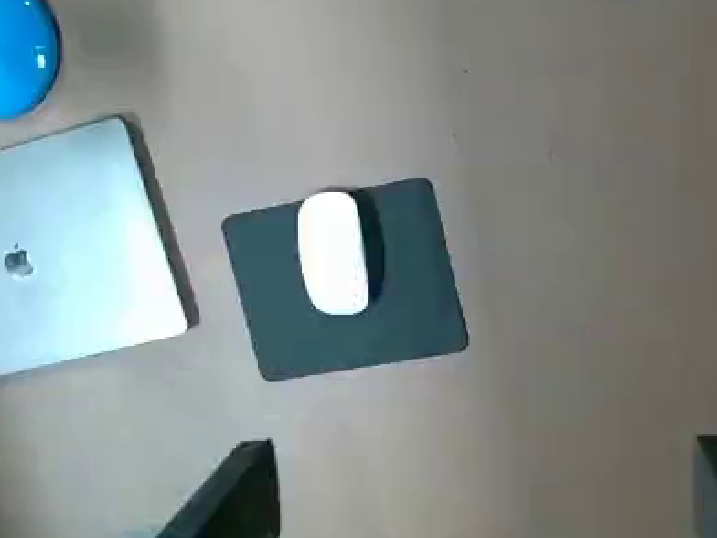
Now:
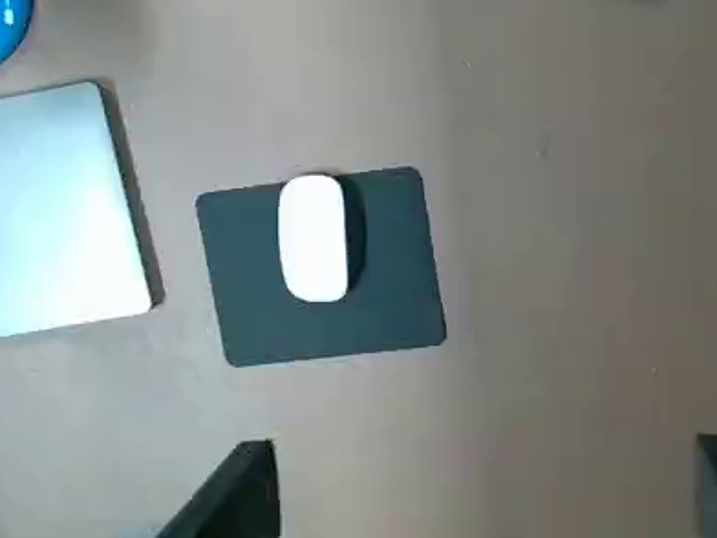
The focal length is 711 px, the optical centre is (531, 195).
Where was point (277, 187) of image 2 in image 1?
[295, 206]
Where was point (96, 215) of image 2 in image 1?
[130, 243]
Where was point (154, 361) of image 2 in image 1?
[194, 380]
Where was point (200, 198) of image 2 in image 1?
[226, 220]
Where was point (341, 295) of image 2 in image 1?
[363, 307]
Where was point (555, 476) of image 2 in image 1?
[586, 477]
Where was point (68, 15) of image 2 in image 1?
[93, 56]
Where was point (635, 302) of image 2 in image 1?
[654, 299]
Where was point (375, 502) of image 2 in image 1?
[412, 508]
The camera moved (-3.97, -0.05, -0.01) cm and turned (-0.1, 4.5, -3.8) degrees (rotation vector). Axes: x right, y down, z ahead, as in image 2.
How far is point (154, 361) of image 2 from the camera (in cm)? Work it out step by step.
Match in image 1: (194, 380)
Lens distortion: small
With the camera's turn undone = (194, 380) rotated by (0.1, -4.5, 3.8) degrees = (111, 361)
Shift in x = 111 - 154 = -43 px
Pixels from centre = 111 - 531 = -420 px
Depth = (focal length · move right - pixels from centre · move ahead) / shift = (711 · (-3.97) - (-420) · (-0.01)) / (-43) = (-2822.67 - 4.2) / (-43) = -2826.87 / (-43) = 65.7 cm
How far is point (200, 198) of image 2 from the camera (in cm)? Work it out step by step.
Match in image 1: (226, 220)
Lens distortion: small
With the camera's turn undone = (226, 220) rotated by (0.1, -4.5, 3.8) degrees = (156, 197)
Shift in x = 156 - 200 = -44 px
Pixels from centre = 156 - 531 = -375 px
Depth = (focal length · move right - pixels from centre · move ahead) / shift = (711 · (-3.97) - (-375) · (-0.01)) / (-44) = (-2822.67 - 3.75) / (-44) = -2826.42 / (-44) = 64.2 cm
